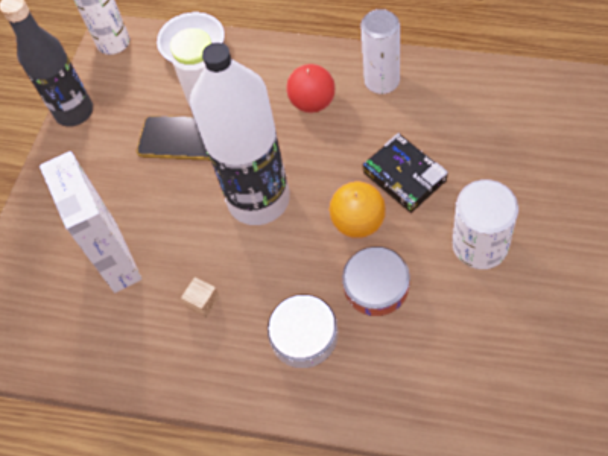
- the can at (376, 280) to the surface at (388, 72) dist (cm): 31.8
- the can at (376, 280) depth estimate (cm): 101.3
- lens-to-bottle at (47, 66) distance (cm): 109.8
